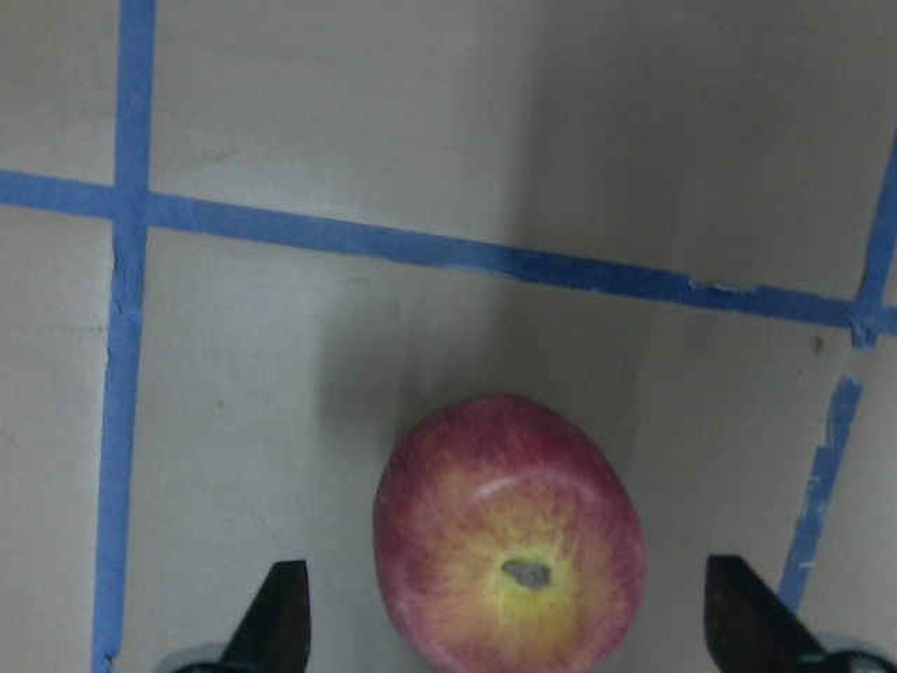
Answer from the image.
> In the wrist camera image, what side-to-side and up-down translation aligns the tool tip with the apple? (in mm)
1 mm to the right, then 6 mm up.
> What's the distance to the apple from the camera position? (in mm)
158 mm.
